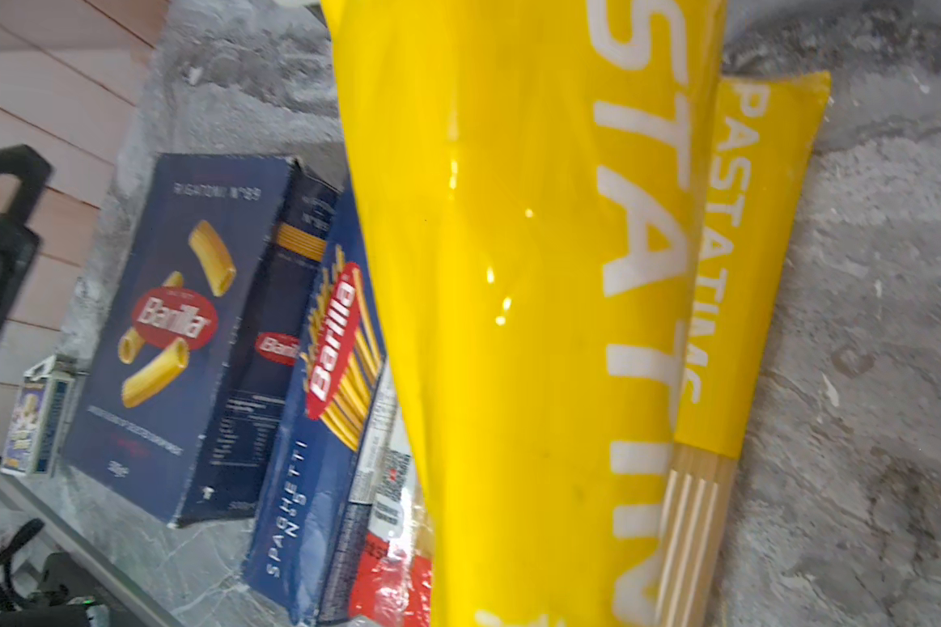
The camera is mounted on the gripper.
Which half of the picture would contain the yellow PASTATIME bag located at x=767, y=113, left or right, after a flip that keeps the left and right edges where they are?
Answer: Right
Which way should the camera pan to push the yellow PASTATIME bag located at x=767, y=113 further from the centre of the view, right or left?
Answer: Left
